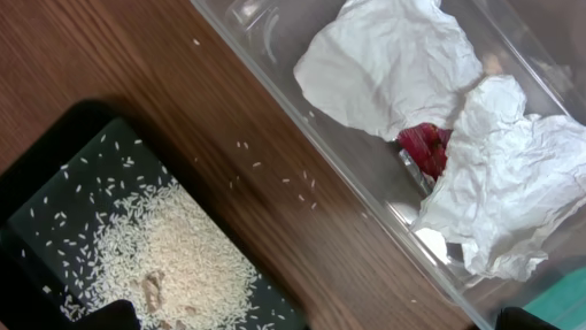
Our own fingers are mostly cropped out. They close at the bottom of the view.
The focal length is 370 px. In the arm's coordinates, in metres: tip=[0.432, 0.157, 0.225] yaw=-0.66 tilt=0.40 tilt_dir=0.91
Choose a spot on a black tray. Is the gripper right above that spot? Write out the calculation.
Black tray: pixel (4, 261)
Spot straight below the gripper: (316, 212)
Offset right in the picture ≈ -0.279 m
Offset up in the picture ≈ -0.046 m
Picture right, in the arm's axes = (cos(yaw), sin(yaw)) = (cos(-0.66), sin(-0.66)) = (0.790, -0.613)
Picture up, in the arm's axes = (-sin(yaw), cos(yaw)) = (0.613, 0.790)
Move = offset right × picture right + offset up × picture up = -0.279 × (0.790, -0.613) + (-0.046) × (0.613, 0.790) = (-0.249, 0.135) m
Target = tip + move = (0.432, 0.157) + (-0.249, 0.135) = (0.183, 0.292) m
Length of the move = √((-0.249)² + 0.135²) = 0.283 m
Lined up (within 0.02 m)? 0.283 ≥ 0.02, so no
